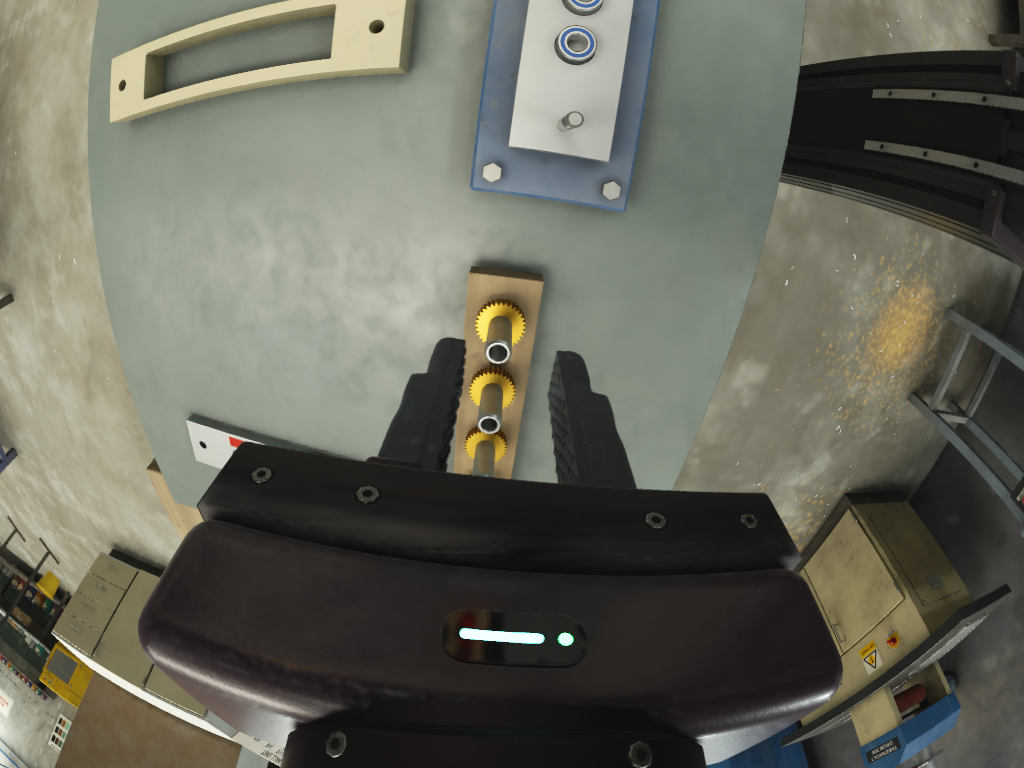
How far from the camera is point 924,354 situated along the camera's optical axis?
3.950 feet

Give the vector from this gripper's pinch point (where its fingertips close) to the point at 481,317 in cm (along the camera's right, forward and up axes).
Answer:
(-1.9, 12.0, 3.8)

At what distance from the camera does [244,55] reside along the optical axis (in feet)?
0.678

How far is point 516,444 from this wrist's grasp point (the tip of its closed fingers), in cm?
19.7

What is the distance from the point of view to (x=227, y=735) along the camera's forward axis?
4.881ft

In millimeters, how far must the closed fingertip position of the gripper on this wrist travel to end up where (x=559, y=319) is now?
162

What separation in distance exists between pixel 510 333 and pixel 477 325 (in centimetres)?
3.0

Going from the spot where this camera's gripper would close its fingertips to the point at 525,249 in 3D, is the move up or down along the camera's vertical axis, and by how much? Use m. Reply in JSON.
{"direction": "up", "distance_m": 0.086}

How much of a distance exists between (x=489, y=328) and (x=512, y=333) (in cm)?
2.3

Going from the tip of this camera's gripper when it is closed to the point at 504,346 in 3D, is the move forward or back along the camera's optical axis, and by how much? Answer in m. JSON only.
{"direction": "forward", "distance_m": 0.086}

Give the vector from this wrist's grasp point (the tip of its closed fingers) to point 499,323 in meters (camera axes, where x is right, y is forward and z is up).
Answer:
(-0.006, 0.107, 0.032)

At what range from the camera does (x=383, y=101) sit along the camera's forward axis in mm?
235

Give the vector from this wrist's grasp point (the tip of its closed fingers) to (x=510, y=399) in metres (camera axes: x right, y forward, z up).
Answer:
(0.000, 0.152, -0.017)

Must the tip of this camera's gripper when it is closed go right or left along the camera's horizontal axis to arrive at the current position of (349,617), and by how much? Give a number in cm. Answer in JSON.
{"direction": "left", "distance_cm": 2.0}

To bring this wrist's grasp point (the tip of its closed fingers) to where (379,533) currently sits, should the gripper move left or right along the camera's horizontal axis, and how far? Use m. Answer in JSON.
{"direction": "left", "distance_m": 0.019}

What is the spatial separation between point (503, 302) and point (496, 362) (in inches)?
2.00

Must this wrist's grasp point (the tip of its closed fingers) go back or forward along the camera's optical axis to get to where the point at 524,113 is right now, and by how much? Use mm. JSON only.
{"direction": "forward", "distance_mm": 45}

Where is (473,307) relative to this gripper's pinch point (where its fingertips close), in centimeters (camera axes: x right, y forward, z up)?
(-2.5, 12.9, 4.6)

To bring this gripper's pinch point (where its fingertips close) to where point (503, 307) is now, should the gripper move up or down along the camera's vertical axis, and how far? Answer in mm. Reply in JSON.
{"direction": "up", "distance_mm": 44}

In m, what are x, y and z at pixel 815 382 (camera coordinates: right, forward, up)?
(1.076, 1.280, 0.005)
